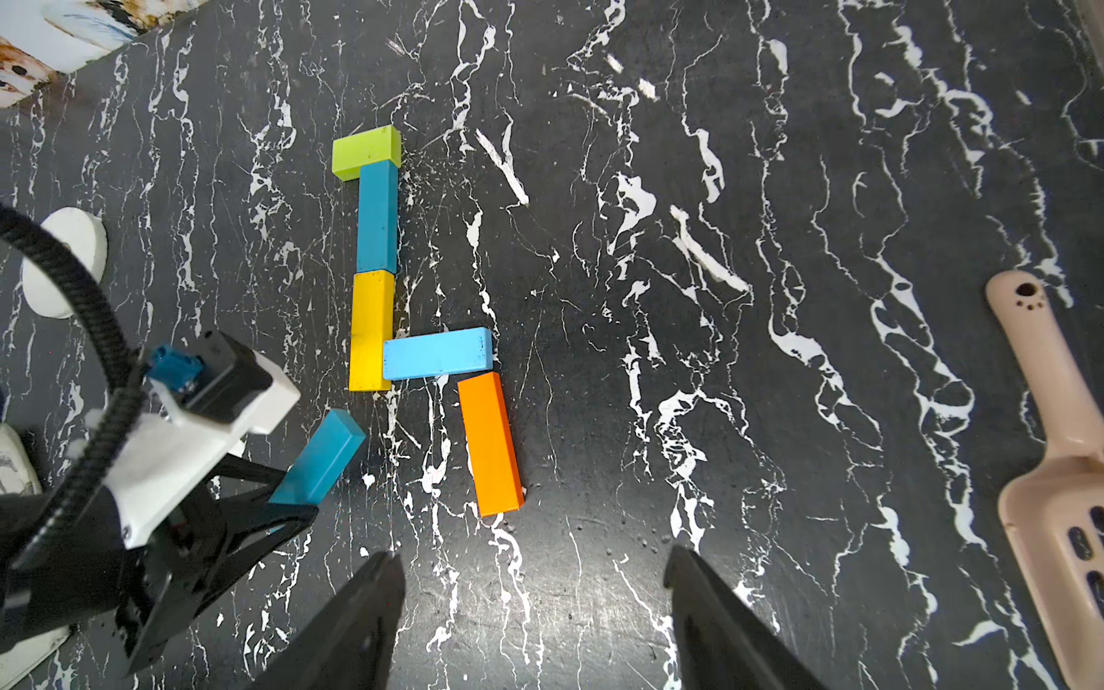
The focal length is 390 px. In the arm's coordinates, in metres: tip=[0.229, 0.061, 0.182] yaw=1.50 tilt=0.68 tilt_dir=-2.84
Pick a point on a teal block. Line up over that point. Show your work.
Teal block: at (377, 217)
Spot straight below the gripper: (613, 475)
Gap right in the image ≈ -0.185 m
Gap up in the image ≈ 0.186 m
Image right, in the arm's axes = (cos(yaw), sin(yaw)) = (cos(1.50), sin(1.50)) = (0.071, 0.997)
Image up, in the arm's axes = (-sin(yaw), cos(yaw)) = (-0.997, 0.071)
Move = gap right · image right + gap up · image up = -0.185 · (0.071, 0.997) + 0.186 · (-0.997, 0.071) = (-0.199, -0.171) m
Target = tip + move = (0.229, 0.061) + (-0.199, -0.171) = (0.030, -0.110) m
Distance to move = √((-0.199)² + (-0.171)²) = 0.262 m
Lined up before the move (within 0.02 m)? 0.262 ≥ 0.02, so no
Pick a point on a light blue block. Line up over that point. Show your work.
Light blue block: at (457, 351)
Spot straight below the gripper: (613, 475)
Gap right in the image ≈ -0.108 m
Gap up in the image ≈ 0.080 m
Image right, in the arm's axes = (cos(yaw), sin(yaw)) = (cos(1.50), sin(1.50)) = (0.071, 0.997)
Image up, in the arm's axes = (-sin(yaw), cos(yaw)) = (-0.997, 0.071)
Move = gap right · image right + gap up · image up = -0.108 · (0.071, 0.997) + 0.080 · (-0.997, 0.071) = (-0.087, -0.102) m
Target = tip + move = (0.229, 0.061) + (-0.087, -0.102) = (0.142, -0.041) m
Distance to move = √((-0.087)² + (-0.102)²) = 0.134 m
Lined up before the move (within 0.02 m)? 0.134 ≥ 0.02, so no
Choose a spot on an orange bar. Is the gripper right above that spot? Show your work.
Orange bar: at (500, 494)
Spot straight below the gripper: (613, 475)
Gap right in the image ≈ -0.073 m
Gap up in the image ≈ -0.013 m
Image right, in the arm's axes = (cos(yaw), sin(yaw)) = (cos(1.50), sin(1.50)) = (0.071, 0.997)
Image up, in the arm's axes = (-sin(yaw), cos(yaw)) = (-0.997, 0.071)
Move = gap right · image right + gap up · image up = -0.073 · (0.071, 0.997) + (-0.013) · (-0.997, 0.071) = (0.008, -0.074) m
Target = tip + move = (0.229, 0.061) + (0.008, -0.074) = (0.237, -0.013) m
Distance to move = √(0.008² + (-0.074)²) = 0.074 m
Lined up (within 0.02 m)? 0.074 ≥ 0.02, so no
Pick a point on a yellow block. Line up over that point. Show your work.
Yellow block: at (374, 286)
Spot straight below the gripper: (613, 475)
Gap right in the image ≈ -0.185 m
Gap up in the image ≈ 0.132 m
Image right, in the arm's axes = (cos(yaw), sin(yaw)) = (cos(1.50), sin(1.50)) = (0.071, 0.997)
Image up, in the arm's axes = (-sin(yaw), cos(yaw)) = (-0.997, 0.071)
Move = gap right · image right + gap up · image up = -0.185 · (0.071, 0.997) + 0.132 · (-0.997, 0.071) = (-0.145, -0.175) m
Target = tip + move = (0.229, 0.061) + (-0.145, -0.175) = (0.084, -0.114) m
Distance to move = √((-0.145)² + (-0.175)²) = 0.227 m
Lined up before the move (within 0.02 m)? 0.227 ≥ 0.02, so no
